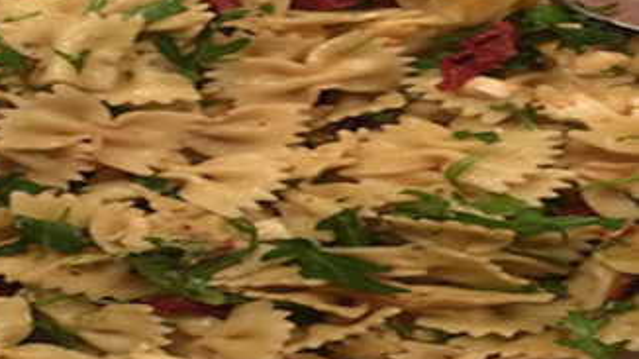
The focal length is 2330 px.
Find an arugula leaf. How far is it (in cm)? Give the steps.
Pixel: (498, 214)
Edges: (394, 206), (622, 226)
Span in the image = sqrt((622 - 394)^2 + (226 - 206)^2) = 229 px
Actual span ≈ 5.6 cm
Distance from the camera = focal length * actual span / span in the image = 2330 * 5.6 / 229 = 57.0 cm
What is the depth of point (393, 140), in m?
0.60
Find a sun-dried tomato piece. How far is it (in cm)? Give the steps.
Pixel: (187, 307)
Edges: (146, 301), (230, 310)
Span in the image = sqrt((230 - 146)^2 + (310 - 301)^2) = 84 px
Actual span ≈ 2.0 cm
Distance from the camera = focal length * actual span / span in the image = 2330 * 2.0 / 84 = 55.5 cm
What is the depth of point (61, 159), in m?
0.60
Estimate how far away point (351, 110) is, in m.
0.61
